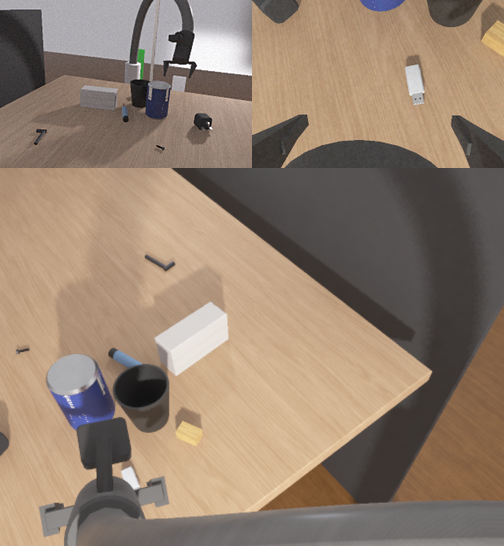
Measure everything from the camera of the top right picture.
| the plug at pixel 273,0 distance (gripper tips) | 0.23 metres |
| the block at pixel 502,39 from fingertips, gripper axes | Right 0.13 metres; up 0.04 metres; forward 0.10 metres |
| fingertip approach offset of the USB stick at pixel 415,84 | 0.09 metres |
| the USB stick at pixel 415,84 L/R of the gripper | Right |
